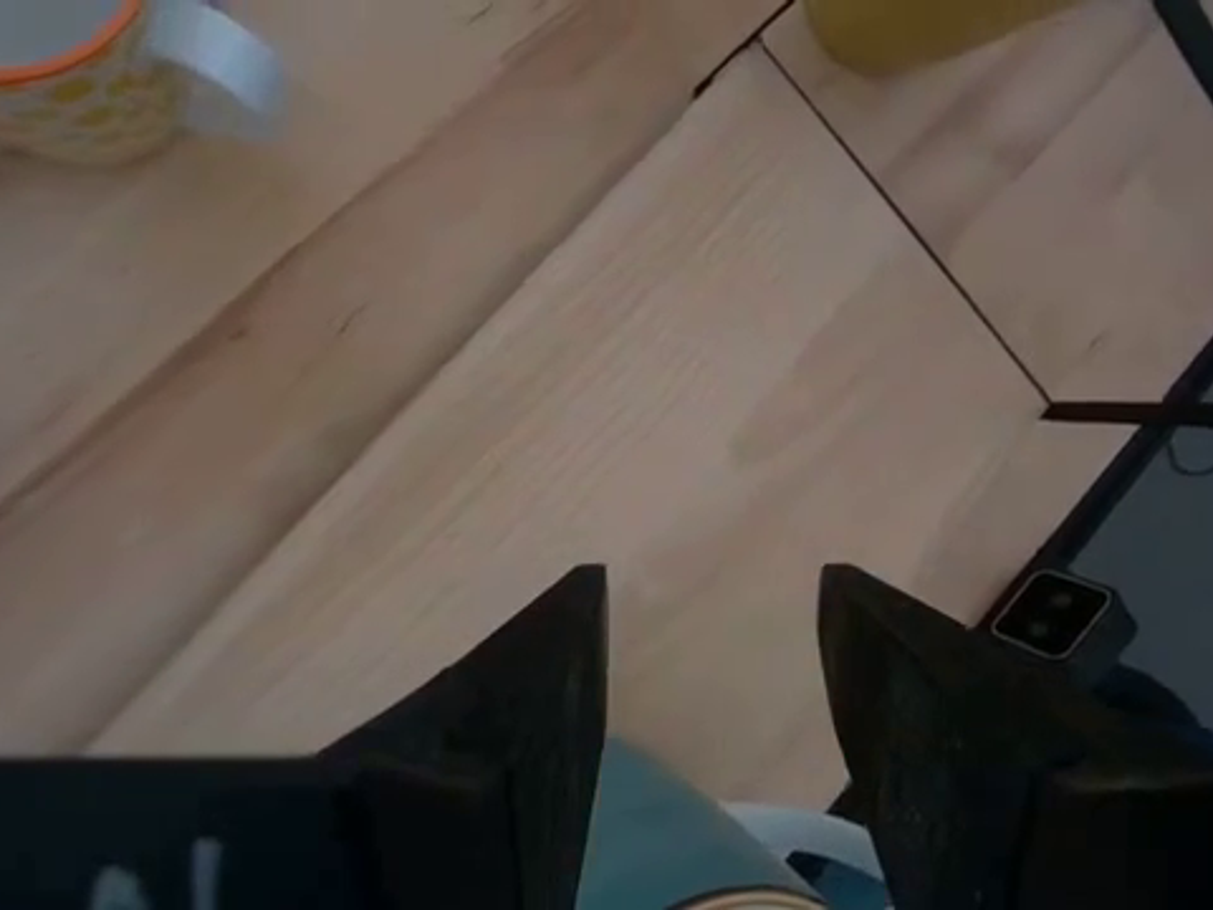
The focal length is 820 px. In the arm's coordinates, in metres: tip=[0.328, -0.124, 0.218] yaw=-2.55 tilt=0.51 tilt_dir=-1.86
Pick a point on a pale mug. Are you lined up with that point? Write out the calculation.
Pale mug: at (72, 74)
Going straight down, the gripper lands at: (464, 505)
Gap right in the image ≈ -0.099 m
Gap up in the image ≈ 0.106 m
Image right, in the arm's axes = (cos(yaw), sin(yaw)) = (cos(-2.55), sin(-2.55)) = (-0.830, -0.558)
Image up, in the arm's axes = (-sin(yaw), cos(yaw)) = (0.558, -0.830)
Move = gap right × image right + gap up × image up = -0.099 × (-0.830, -0.558) + 0.106 × (0.558, -0.830) = (0.141, -0.033) m
New position = tip + move = (0.328, -0.124) + (0.141, -0.033) = (0.469, -0.157) m
Distance to move = √(0.141² + (-0.033)²) = 0.145 m
Lined up (within 0.02 m)? 0.145 ≥ 0.02, so no
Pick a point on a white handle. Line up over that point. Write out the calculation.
White handle: at (200, 39)
Going straight down, the gripper lands at: (464, 505)
Gap right in the image ≈ -0.073 m
Gap up in the image ≈ 0.121 m
Image right, in the arm's axes = (cos(yaw), sin(yaw)) = (cos(-2.55), sin(-2.55)) = (-0.830, -0.558)
Image up, in the arm's axes = (-sin(yaw), cos(yaw)) = (0.558, -0.830)
Move = gap right × image right + gap up × image up = -0.073 × (-0.830, -0.558) + 0.121 × (0.558, -0.830) = (0.128, -0.060) m
New position = tip + move = (0.328, -0.124) + (0.128, -0.060) = (0.456, -0.184) m
Distance to move = √(0.128² + (-0.060)²) = 0.141 m
Lined up before moving (within 0.02 m)? 0.141 ≥ 0.02, so no
